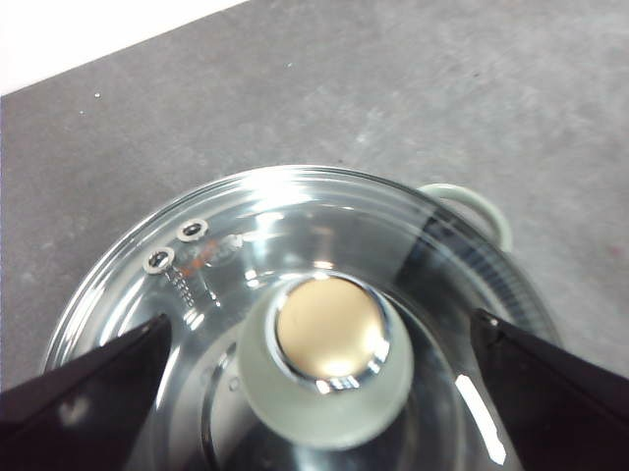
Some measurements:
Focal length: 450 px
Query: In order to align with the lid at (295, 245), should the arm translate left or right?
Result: Left.
